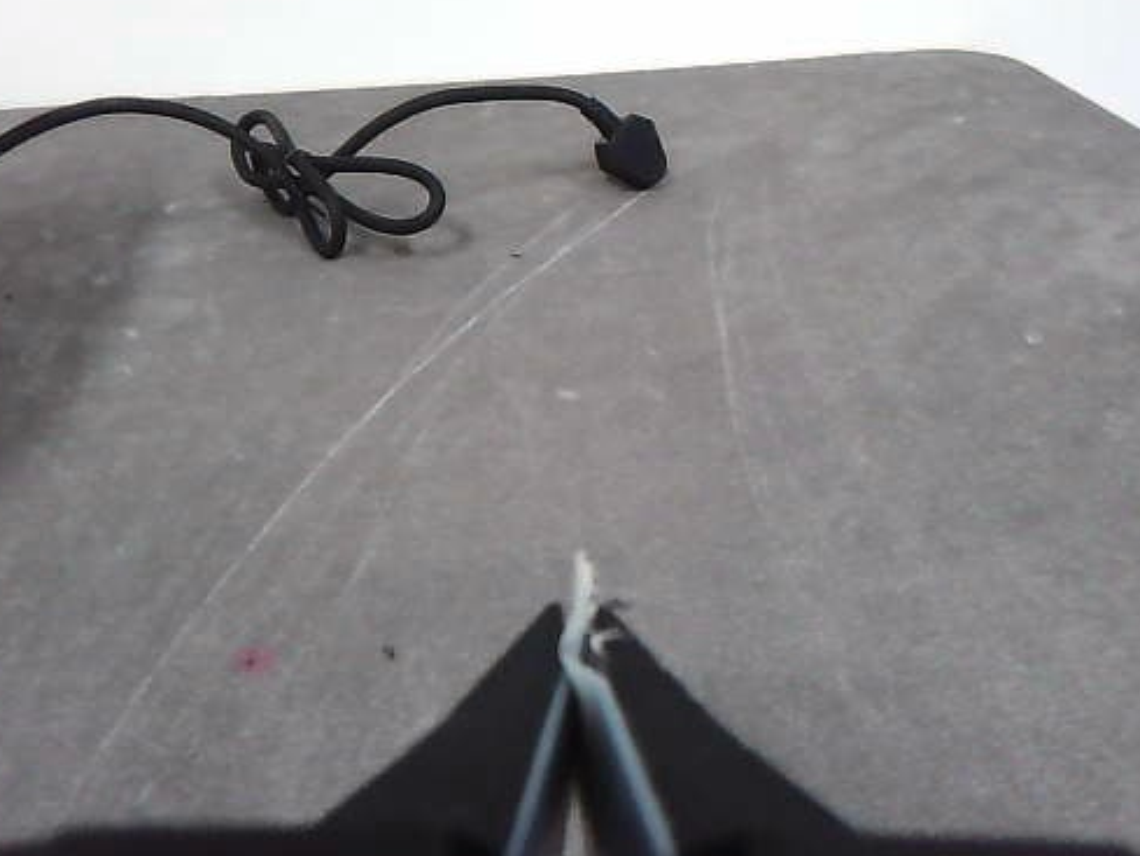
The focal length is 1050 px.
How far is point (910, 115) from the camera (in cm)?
64.4
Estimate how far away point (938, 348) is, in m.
0.412
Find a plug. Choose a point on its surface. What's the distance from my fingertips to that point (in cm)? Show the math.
Where the fingertips would meet: pixel (579, 629), depth ~ 13.4 cm
Plug: pixel (632, 155), depth ~ 54.9 cm
Forward = object depth - fingertip depth = 54.9 - 13.4 = 41.5 cm
Right of the fingertips ~ 2.8 cm
Down from the fingertips ~ -16.8 cm
Distance = sqrt(forward**2 + right**2 + down**2) = sqrt(41.5**2 + 2.8**2 + (-16.8)**2) = 44.9 cm
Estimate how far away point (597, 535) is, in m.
0.323
